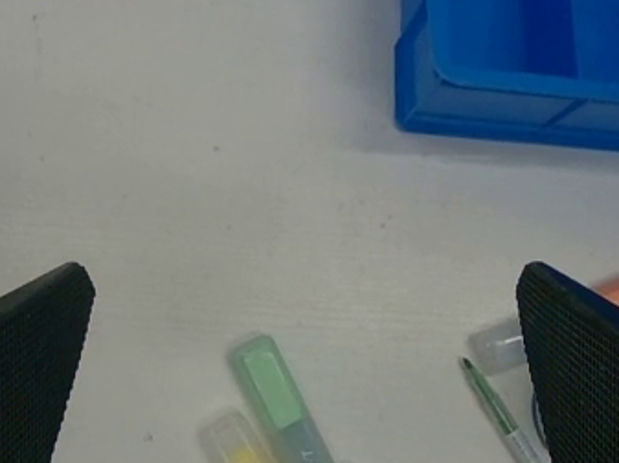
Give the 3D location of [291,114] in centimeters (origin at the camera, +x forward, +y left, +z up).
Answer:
(40.6, 1.0, 6.7)

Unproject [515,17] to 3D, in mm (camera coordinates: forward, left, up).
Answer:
(441, -130, 135)

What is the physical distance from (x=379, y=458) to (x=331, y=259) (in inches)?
4.16

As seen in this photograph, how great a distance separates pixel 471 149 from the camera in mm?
421

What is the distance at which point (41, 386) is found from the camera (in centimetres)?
12.4

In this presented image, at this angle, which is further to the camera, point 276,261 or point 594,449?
point 276,261

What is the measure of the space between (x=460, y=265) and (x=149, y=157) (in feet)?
0.596

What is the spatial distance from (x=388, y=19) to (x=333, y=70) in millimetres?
51

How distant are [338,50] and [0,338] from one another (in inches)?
13.36

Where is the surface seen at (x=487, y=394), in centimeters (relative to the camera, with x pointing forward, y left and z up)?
(38.8, -9.6, -8.7)

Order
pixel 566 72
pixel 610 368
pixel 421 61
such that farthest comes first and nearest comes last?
pixel 566 72
pixel 421 61
pixel 610 368

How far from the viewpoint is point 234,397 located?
368 mm

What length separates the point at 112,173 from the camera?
38.2cm

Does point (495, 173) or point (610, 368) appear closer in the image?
point (610, 368)

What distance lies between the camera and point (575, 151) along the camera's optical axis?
433mm

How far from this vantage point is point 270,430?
0.357 metres

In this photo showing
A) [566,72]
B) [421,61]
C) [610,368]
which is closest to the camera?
[610,368]

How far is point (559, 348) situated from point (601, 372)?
19 millimetres

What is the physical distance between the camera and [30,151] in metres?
0.376

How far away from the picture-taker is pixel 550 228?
419mm

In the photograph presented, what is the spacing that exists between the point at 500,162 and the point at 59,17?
0.871ft

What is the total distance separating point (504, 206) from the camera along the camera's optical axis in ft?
1.367

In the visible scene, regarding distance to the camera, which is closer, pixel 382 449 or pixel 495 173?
pixel 382 449
